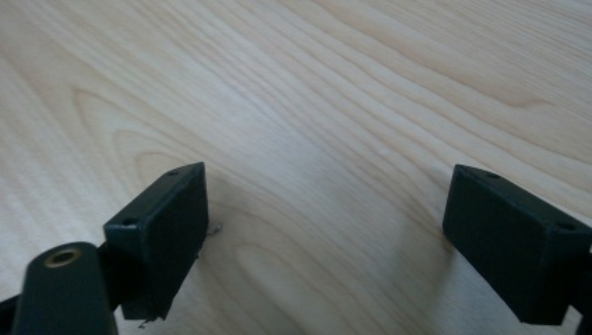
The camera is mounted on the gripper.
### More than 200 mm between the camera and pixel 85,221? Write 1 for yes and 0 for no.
0

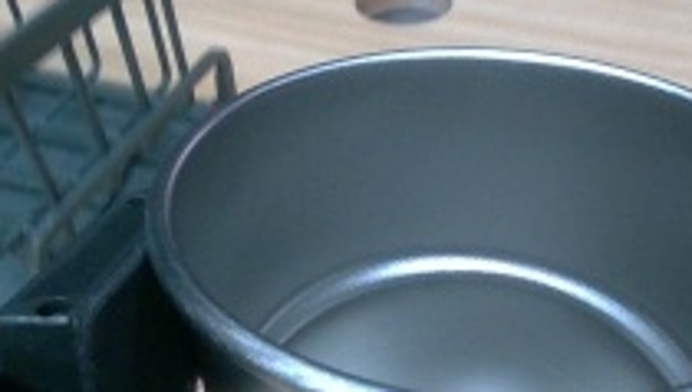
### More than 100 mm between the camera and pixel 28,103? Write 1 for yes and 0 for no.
1

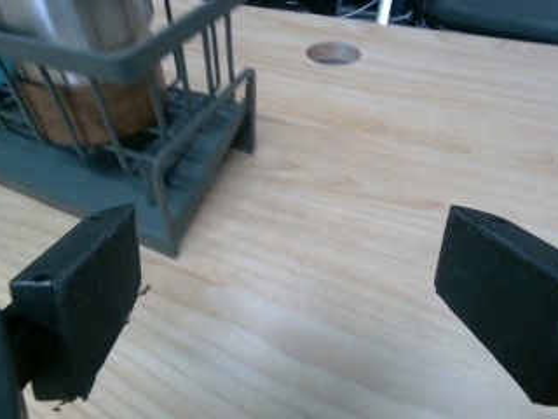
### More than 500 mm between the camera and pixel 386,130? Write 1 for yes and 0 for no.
0

